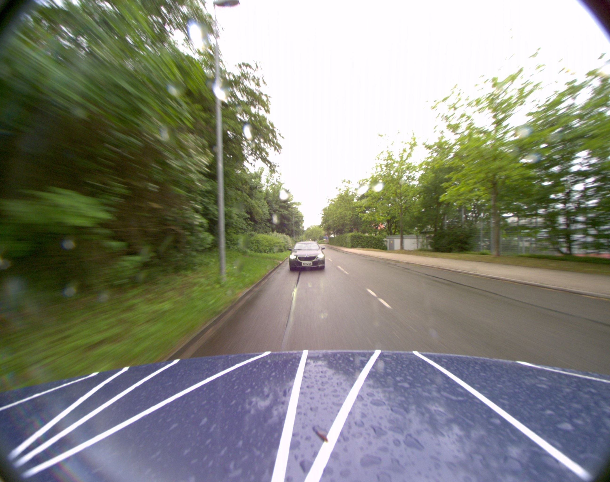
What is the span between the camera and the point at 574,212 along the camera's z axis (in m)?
10.2

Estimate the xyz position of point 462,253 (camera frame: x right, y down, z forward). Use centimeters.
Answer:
(1267, 83, 1736)

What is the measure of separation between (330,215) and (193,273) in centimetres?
4075

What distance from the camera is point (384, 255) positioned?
19726 millimetres

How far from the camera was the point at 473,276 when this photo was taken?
9094mm

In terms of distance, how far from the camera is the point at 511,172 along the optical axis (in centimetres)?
996

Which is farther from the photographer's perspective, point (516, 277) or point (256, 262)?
point (256, 262)

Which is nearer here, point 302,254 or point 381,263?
point 302,254

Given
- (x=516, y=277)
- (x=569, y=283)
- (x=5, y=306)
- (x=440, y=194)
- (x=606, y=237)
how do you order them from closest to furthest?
1. (x=5, y=306)
2. (x=569, y=283)
3. (x=516, y=277)
4. (x=606, y=237)
5. (x=440, y=194)

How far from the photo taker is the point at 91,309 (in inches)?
171

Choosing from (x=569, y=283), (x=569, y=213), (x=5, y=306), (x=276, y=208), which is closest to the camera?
(x=5, y=306)

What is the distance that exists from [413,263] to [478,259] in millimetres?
3562

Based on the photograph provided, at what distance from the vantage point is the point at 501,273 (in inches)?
364

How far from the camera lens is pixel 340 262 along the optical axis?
50.3 ft

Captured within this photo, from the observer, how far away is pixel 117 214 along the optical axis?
3957 mm

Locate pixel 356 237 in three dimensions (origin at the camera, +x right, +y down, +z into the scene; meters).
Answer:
(8.32, -0.98, 35.37)

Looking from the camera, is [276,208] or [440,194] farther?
[276,208]

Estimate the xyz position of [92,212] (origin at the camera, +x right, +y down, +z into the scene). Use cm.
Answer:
(-305, -44, 306)

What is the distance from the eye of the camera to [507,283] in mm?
7753

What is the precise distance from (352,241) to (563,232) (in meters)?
25.3

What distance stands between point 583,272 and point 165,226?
14892mm

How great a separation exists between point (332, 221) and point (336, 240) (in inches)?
277

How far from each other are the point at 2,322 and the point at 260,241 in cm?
1683
